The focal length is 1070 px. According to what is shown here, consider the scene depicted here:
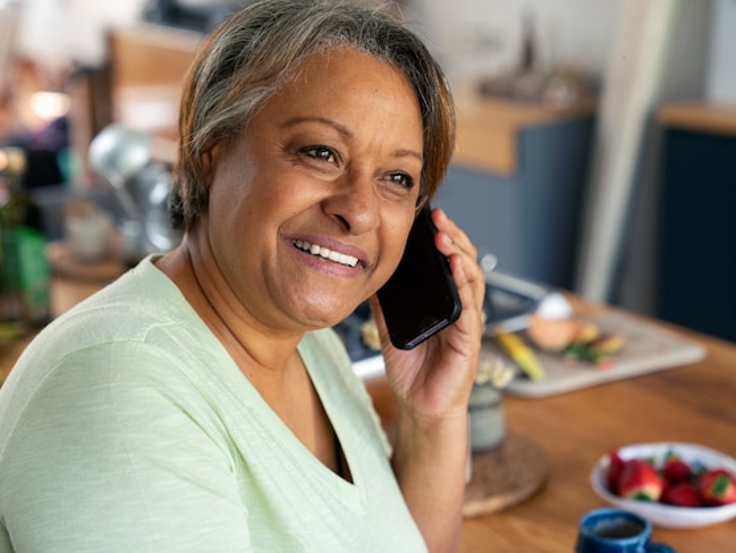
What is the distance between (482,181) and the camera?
11.8 ft

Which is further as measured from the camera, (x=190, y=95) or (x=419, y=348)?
(x=419, y=348)

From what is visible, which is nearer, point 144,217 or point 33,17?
point 144,217

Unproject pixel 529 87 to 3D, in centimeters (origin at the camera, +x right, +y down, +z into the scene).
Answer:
(55, -65, 367)

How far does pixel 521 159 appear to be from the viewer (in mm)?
3521

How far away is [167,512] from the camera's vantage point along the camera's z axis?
0.83 metres

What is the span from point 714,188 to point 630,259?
1.90 feet

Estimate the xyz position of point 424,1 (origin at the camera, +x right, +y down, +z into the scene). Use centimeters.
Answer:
(24, -115, 452)

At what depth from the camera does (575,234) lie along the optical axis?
382 centimetres

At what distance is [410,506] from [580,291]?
2.58m

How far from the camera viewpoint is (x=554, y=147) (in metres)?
3.60

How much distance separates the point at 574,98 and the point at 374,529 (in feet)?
9.33

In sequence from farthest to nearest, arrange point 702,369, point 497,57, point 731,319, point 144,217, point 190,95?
point 497,57
point 731,319
point 144,217
point 702,369
point 190,95

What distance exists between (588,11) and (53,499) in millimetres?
3430

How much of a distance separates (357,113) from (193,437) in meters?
0.33

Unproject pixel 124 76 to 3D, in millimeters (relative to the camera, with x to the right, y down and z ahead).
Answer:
(-1254, -1033, 5556)

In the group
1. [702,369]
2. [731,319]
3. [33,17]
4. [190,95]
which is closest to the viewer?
[190,95]

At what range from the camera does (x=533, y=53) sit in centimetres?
388

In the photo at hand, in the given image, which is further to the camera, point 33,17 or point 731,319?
point 33,17

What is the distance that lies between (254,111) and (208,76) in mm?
64

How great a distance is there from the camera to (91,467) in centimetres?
81

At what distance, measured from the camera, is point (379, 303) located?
1.33m

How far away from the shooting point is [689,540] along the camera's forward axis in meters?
1.24
